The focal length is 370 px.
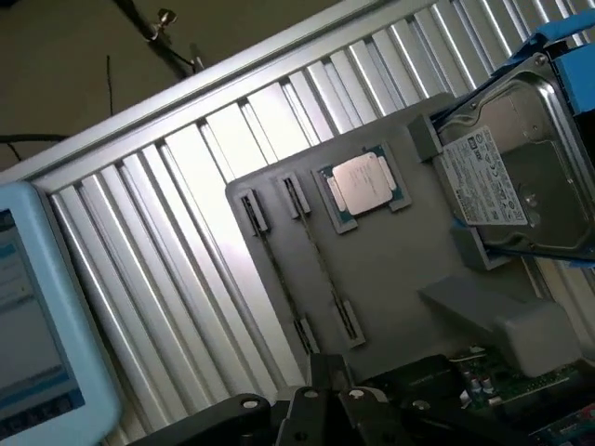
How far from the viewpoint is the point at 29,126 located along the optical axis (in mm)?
1229

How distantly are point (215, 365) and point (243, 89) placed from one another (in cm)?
24.0

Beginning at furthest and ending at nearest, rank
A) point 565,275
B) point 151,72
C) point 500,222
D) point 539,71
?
point 151,72
point 565,275
point 500,222
point 539,71

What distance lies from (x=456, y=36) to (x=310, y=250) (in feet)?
0.732

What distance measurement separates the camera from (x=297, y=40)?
0.312m

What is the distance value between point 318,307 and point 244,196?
0.359 feet

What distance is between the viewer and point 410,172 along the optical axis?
0.998ft

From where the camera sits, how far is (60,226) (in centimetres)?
31.5

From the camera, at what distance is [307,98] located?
314mm

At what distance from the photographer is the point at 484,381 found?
0.239m

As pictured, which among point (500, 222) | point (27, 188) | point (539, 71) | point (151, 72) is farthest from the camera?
point (151, 72)

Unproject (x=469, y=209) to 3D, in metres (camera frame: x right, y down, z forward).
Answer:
(0.127, -0.013, 0.268)

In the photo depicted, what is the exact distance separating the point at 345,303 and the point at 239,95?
0.196 m

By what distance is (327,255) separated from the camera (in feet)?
1.002

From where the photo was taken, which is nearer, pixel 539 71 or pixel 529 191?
pixel 539 71

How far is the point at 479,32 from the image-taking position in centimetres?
31.3

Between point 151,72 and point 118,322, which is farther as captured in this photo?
point 151,72

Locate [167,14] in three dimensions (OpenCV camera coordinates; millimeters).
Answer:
(-179, -296, 502)

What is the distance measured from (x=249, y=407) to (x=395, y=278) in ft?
0.743

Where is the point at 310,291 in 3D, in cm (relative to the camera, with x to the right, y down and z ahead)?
(1.1, 5.3, 30.5)

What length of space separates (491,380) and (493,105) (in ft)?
0.573

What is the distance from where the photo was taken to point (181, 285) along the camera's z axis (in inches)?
12.50

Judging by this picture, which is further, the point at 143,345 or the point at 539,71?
the point at 143,345
